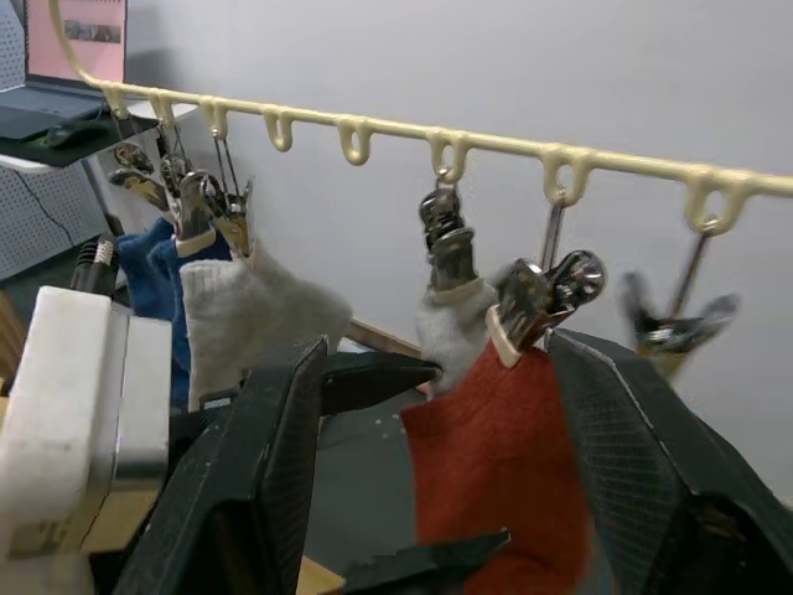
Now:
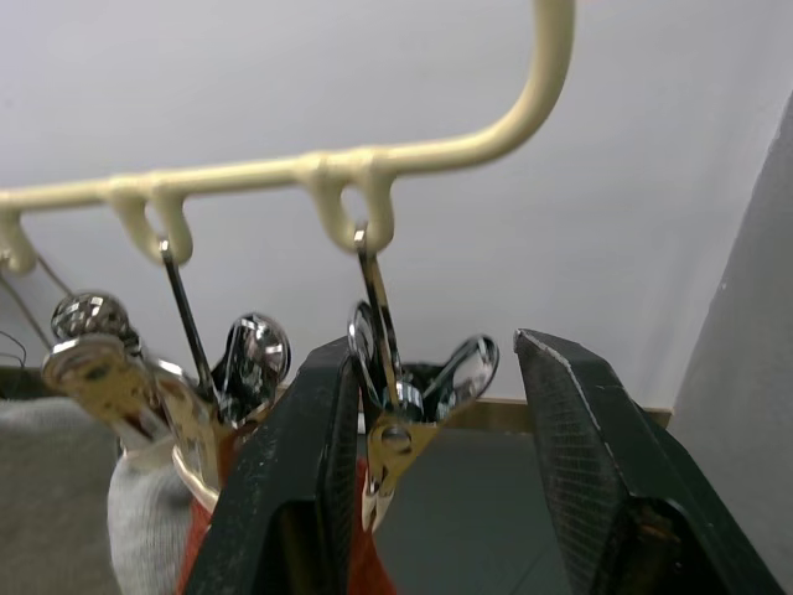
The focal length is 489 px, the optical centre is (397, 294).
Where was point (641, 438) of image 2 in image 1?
on the gripper
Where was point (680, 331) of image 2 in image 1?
out of view
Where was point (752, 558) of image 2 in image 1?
on the gripper
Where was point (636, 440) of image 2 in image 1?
on the gripper
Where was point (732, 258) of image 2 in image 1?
out of view
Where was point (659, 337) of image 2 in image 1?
out of view
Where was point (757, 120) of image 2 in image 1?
out of view
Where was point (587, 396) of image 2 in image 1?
on the gripper
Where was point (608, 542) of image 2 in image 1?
on the gripper
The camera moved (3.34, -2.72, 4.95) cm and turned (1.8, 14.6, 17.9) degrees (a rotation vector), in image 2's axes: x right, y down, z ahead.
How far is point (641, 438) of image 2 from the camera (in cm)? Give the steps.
Same point in image 1: it moves with the camera, so can't triangulate
Depth ≈ 6.6 cm
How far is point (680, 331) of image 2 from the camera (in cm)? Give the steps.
Same point in image 1: out of view, so can't triangulate
Depth ≈ 85.8 cm
